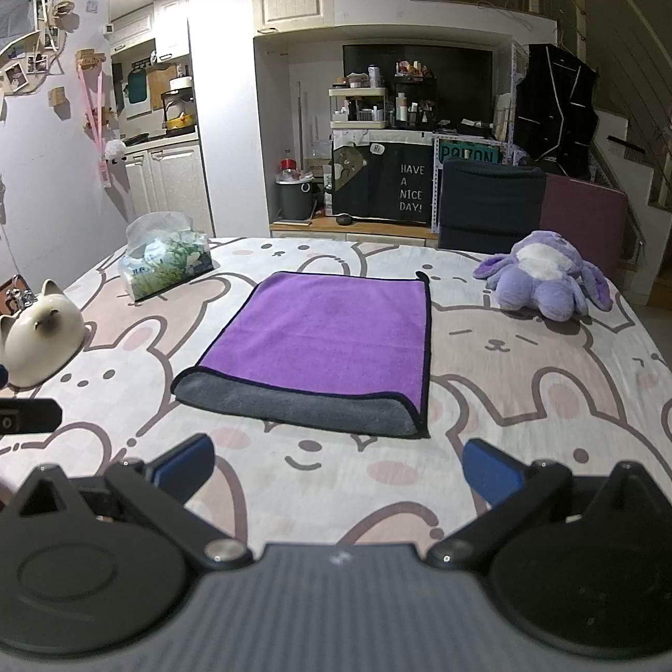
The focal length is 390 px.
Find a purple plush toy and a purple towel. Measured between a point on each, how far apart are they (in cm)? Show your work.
Purple plush toy: pixel (541, 274), depth ≈ 54.3 cm
Purple towel: pixel (315, 351), depth ≈ 50.8 cm
Offset across the image ≈ 37.4 cm
Depth offset = 54.3 − 50.8 = 3.5 cm
Distance = √(offset across the image² + depth offset²) = √(37.4² + 3.5²) = 37.6 cm
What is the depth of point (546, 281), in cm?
53.0
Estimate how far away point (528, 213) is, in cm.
121.7
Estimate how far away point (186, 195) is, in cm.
240.8
